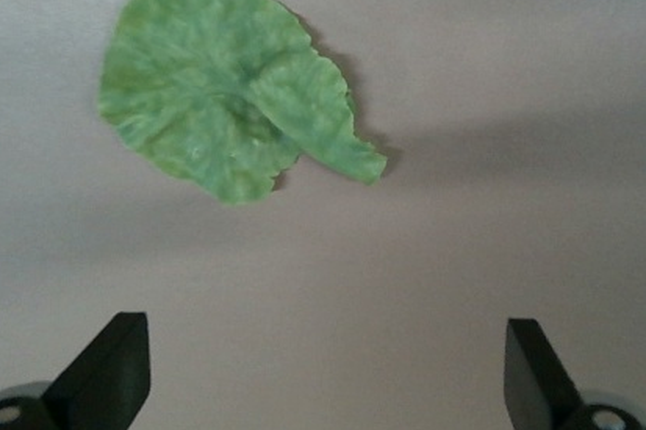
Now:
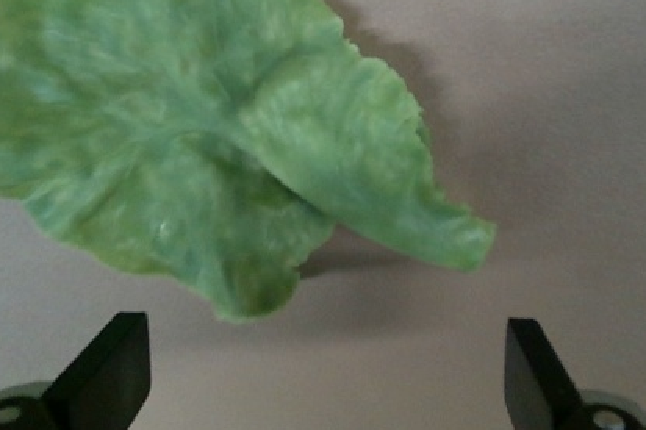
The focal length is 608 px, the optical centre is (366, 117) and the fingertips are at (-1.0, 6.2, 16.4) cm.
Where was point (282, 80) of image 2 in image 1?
[275, 66]
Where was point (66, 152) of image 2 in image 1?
[149, 97]
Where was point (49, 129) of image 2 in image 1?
[140, 84]
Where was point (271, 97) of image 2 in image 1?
[268, 74]
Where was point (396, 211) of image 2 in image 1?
[331, 144]
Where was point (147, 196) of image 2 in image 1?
[188, 131]
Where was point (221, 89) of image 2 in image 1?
[240, 69]
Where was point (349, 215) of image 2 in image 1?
[305, 144]
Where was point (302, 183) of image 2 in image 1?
[281, 123]
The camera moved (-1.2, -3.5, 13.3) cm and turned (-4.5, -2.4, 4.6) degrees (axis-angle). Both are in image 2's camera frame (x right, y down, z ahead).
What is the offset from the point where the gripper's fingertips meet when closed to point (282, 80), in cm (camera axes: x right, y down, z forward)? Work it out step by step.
In image 1: (275, 66)
Lens distortion: small
Without the rotation = (275, 66) rotated by (4.5, 2.4, -4.6) degrees = (294, 24)
Shift in y = 24 - 80 = -56 px
Pixels from centre = 24 - 117 = -93 px
Depth = (focal length · move down - pixels from centre · move ahead) / shift = (608 · (-3.5) - (-93) · 13.3) / (-56) = (-2128 - (-1236.9)) / (-56) = -891.1 / (-56) = 15.9 cm
Right of the camera = (x - centre x) · depth / focal length = (282 - 366) · 15.9 / 608 = -2.2 cm
Down from the camera = (y - centre y) · depth / focal length = (80 - 117) · 15.9 / 608 = -1.0 cm
From the fingertips = (right, down, depth) - fingertips = (-2.2, -1.0, 15.9) - (-1.0, 6.2, 16.4) = (-1.2, -7.2, -0.5) cm
If I closed now, would that point be between the fingertips? no
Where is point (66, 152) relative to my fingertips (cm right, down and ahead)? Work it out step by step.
In image 1: (149, 97)
Lens distortion: small
Without the rotation = (149, 97) rotated by (4.5, 2.4, -4.6) degrees = (174, 66)
Shift in x = 174 - 66 = 108 px
Pixels from centre = 174 - 366 = -192 px
Depth = (focal length · move right - pixels from centre · move ahead) / shift = (608 · (-1.2) - (-192) · 13.3) / 108 = (-729.6 - (-2553.6)) / 108 = 1824 / 108 = 16.9 cm
Right of the camera = (x - centre x) · depth / focal length = (66 - 366) · 16.9 / 608 = -8.3 cm
Down from the camera = (y - centre y) · depth / focal length = (152 - 117) · 16.9 / 608 = 1.0 cm
From the fingertips = (right, down, depth) - fingertips = (-8.3, 1.0, 16.9) - (-1.0, 6.2, 16.4) = (-7.3, -5.2, 0.5) cm
If I closed now, would that point be between the fingertips? no
